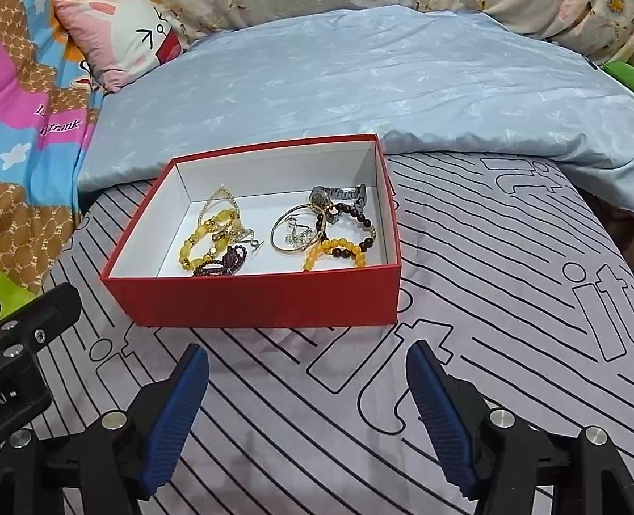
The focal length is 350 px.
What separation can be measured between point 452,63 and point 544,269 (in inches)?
20.21

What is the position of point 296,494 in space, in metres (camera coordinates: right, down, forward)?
(-0.012, 0.149, 0.184)

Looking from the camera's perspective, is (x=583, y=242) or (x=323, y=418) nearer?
(x=323, y=418)

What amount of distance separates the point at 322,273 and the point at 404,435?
0.120m

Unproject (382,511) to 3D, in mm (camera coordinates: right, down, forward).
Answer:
(41, 154, 170)

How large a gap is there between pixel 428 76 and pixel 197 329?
54.6 cm

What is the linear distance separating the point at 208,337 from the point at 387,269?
15.6 centimetres

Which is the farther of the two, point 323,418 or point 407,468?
point 323,418

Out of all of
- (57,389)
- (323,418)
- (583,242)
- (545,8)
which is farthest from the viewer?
(545,8)

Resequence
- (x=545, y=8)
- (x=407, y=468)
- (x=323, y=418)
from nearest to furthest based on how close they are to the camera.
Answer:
(x=407, y=468) < (x=323, y=418) < (x=545, y=8)

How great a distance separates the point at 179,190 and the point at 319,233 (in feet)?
0.588

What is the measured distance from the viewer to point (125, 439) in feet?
0.219

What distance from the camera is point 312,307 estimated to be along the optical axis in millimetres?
246

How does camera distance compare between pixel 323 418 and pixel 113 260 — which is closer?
pixel 323 418

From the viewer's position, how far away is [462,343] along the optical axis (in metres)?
0.241

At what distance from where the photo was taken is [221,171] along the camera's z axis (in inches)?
14.84

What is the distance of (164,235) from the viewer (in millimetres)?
346

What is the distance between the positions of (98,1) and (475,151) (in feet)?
3.292

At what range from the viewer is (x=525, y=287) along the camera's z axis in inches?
10.36

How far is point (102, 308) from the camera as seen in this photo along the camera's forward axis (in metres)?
0.306

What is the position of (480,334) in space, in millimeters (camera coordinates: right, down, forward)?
(124, 58, 243)

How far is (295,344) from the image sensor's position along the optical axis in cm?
26.0

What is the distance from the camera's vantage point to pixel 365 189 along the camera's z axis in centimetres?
36.6
